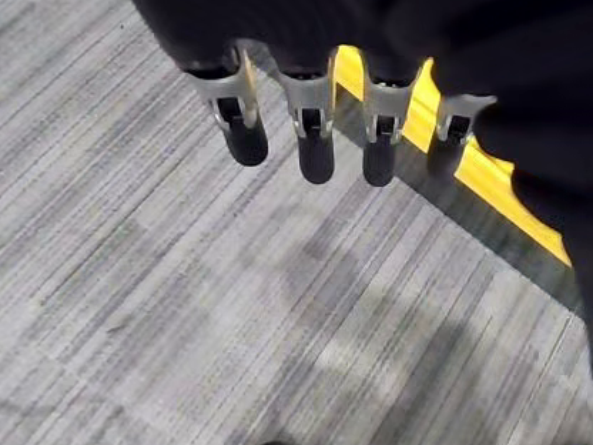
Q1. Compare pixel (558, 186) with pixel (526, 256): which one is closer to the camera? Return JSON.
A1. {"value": "pixel (558, 186)"}

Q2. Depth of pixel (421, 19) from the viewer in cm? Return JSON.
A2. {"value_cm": 5.7}

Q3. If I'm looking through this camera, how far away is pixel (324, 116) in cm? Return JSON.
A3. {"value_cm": 16.4}

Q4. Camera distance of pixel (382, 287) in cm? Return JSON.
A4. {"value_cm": 64.6}

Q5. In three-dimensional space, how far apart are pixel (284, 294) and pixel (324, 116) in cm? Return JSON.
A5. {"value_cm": 49.0}

